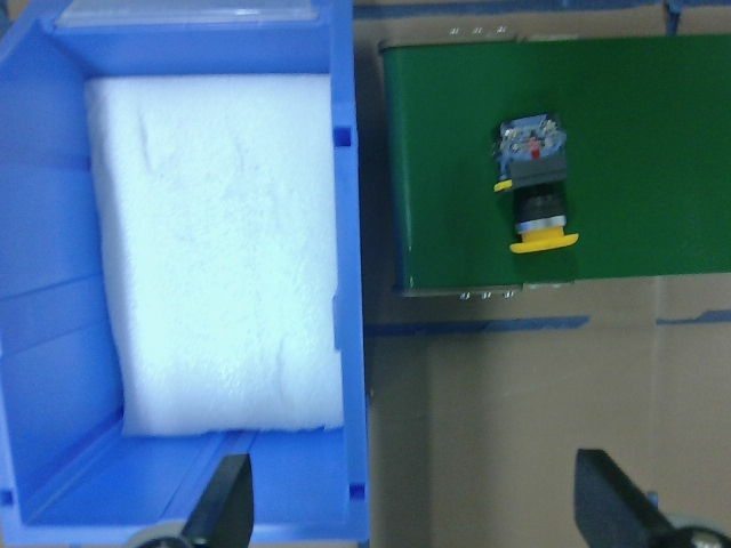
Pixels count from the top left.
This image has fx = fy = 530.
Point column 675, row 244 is 7.5 cm above the table.
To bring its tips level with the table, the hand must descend 25.5 cm.
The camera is 40.5 cm above the table.
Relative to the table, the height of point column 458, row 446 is 0.0 cm.
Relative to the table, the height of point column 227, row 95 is 2.9 cm.
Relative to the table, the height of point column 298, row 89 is 2.9 cm.
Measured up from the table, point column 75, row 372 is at 7.3 cm.
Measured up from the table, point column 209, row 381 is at 3.4 cm.
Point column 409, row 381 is 0.0 cm above the table.
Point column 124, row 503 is 11.2 cm above the table.
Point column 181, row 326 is 3.4 cm above the table.
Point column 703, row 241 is 7.6 cm above the table.
